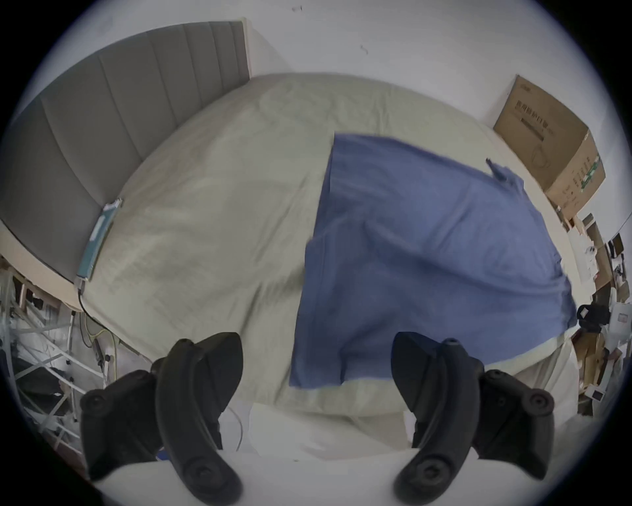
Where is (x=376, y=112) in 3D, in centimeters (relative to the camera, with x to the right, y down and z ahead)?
(15.7, -37.1, 38.3)

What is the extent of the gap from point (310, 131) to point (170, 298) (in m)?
0.35

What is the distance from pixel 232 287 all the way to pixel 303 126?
32.5 centimetres

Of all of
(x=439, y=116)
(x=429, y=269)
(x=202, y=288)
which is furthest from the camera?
(x=439, y=116)

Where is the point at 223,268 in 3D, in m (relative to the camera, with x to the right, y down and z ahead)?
(-0.096, 0.015, 0.180)

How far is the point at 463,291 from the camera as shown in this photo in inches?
7.05

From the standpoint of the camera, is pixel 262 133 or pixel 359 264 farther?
pixel 262 133

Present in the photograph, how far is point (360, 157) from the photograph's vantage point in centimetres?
26.9

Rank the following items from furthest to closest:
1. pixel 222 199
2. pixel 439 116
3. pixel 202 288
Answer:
pixel 439 116
pixel 222 199
pixel 202 288

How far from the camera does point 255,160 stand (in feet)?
0.86

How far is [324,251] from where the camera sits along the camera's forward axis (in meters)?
0.19

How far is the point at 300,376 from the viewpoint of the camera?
136 mm

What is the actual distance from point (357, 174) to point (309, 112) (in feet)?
0.82

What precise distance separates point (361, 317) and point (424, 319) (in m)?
0.07

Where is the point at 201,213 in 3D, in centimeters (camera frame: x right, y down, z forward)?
(-15.1, -5.3, 21.3)

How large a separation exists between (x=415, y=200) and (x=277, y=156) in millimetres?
217

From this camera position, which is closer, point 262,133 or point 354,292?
point 354,292

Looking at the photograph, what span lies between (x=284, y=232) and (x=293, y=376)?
144mm

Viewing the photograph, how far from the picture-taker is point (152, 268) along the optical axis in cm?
17.4

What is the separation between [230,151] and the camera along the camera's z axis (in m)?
0.28

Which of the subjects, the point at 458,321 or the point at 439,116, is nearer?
the point at 458,321

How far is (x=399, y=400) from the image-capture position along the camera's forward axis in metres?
0.13

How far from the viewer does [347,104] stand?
0.40 m
